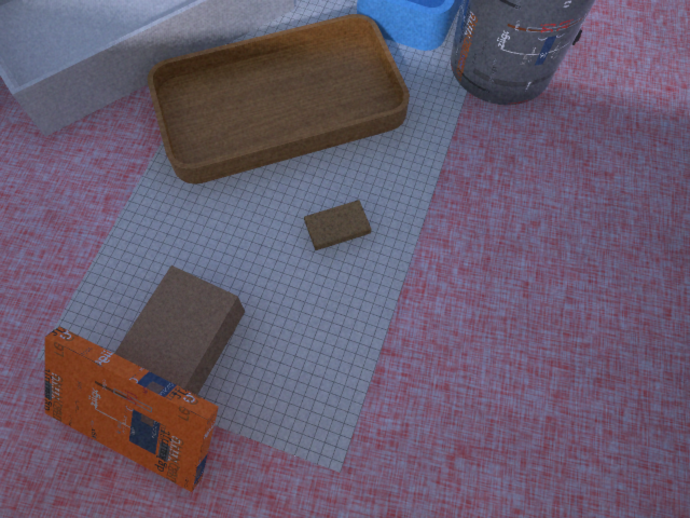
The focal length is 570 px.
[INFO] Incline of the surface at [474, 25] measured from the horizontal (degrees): 89
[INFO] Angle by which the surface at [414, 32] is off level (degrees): 90
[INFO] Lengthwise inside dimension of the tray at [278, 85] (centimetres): 22
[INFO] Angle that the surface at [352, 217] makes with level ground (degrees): 0
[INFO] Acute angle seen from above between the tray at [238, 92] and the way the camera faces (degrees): 69
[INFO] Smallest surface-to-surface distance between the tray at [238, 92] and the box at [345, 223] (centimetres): 7
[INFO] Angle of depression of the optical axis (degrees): 67
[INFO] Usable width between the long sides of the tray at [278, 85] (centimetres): 12
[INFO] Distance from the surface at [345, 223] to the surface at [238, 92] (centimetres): 18
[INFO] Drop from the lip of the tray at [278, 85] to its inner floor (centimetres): 2
